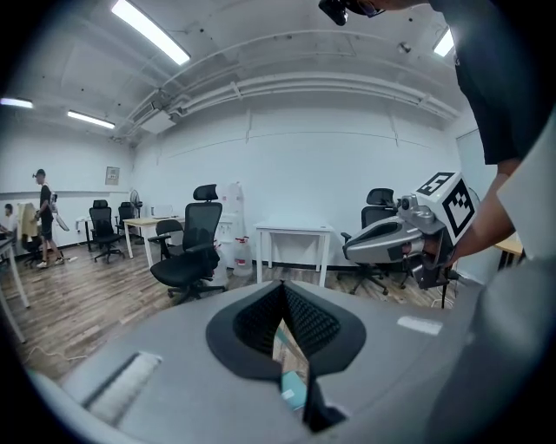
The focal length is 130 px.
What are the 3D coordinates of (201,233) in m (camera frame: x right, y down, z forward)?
(-0.810, 0.142, 1.237)

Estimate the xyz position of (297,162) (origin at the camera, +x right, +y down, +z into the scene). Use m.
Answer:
(0.270, -0.861, 1.857)

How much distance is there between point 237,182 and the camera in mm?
2013

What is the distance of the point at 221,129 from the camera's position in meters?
2.043

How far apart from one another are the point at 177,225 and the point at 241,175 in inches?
50.16

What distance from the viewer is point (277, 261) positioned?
2.063 meters

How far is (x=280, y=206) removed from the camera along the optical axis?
197.8 centimetres

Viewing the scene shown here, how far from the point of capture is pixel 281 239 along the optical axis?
2007 mm

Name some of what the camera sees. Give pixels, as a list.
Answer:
- teal broom [294,388]

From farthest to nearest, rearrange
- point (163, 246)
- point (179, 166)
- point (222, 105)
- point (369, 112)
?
1. point (179, 166)
2. point (222, 105)
3. point (369, 112)
4. point (163, 246)

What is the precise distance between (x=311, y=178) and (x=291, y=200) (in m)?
0.445

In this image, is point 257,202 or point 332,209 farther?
point 257,202

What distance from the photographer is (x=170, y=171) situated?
2364mm

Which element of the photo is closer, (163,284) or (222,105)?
(163,284)

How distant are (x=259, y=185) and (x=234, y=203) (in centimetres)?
48.3

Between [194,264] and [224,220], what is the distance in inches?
36.30

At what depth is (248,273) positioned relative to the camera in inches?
69.94

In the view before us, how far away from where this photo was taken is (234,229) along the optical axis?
1877 mm
